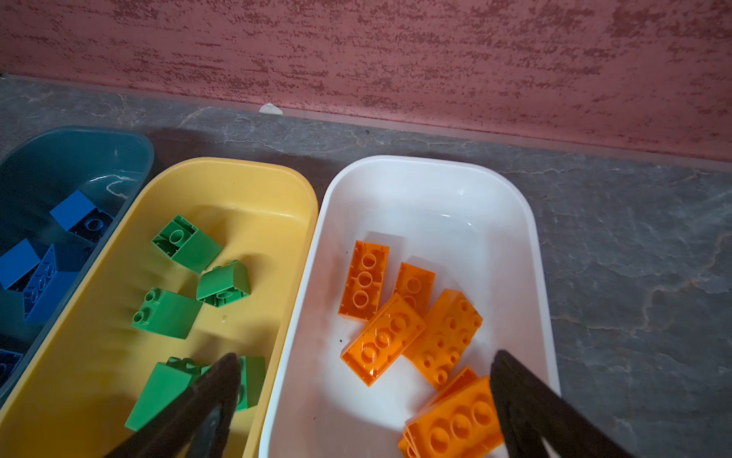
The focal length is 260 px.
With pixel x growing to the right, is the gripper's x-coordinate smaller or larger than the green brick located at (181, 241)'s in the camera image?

larger

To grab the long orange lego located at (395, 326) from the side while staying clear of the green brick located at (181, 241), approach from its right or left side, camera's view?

right

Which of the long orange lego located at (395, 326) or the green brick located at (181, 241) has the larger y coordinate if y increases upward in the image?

the green brick

